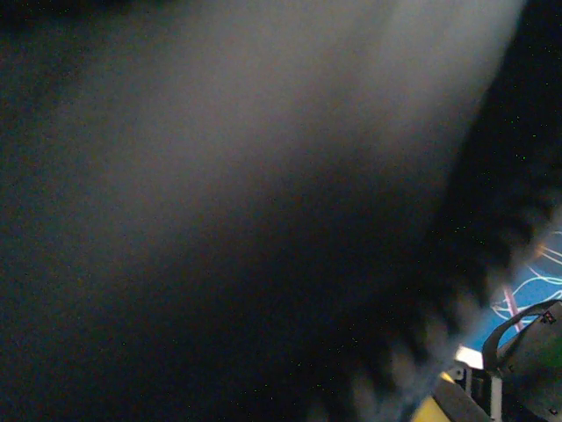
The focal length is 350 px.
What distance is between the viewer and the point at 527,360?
225 mm

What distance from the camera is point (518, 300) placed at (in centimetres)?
53.6

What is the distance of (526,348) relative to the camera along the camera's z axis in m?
0.228

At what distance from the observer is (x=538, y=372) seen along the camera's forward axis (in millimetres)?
219

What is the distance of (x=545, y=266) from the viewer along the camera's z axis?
52.1 centimetres

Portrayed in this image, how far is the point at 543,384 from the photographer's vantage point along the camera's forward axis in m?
0.217

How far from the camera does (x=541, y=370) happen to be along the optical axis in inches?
8.59

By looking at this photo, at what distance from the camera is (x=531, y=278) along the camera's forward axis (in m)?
0.529
